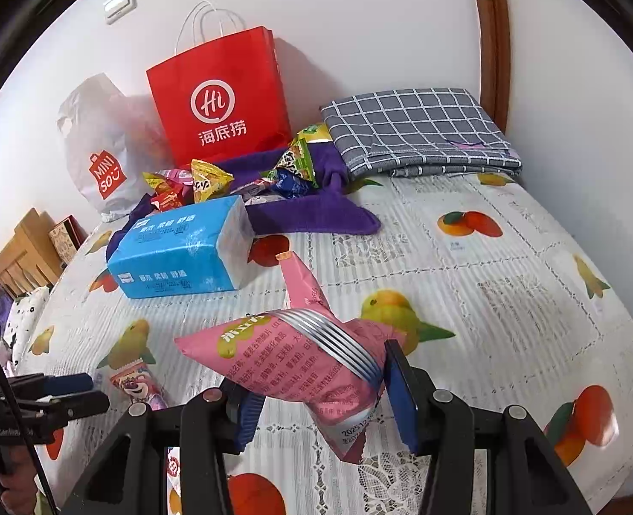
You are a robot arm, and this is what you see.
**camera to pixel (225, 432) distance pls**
6.2 cm

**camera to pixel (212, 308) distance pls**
22.5 cm

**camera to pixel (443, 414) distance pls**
6.1 cm

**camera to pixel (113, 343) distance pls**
20.8 cm

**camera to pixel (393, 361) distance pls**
9.2 cm

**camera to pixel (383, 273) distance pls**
22.6 cm

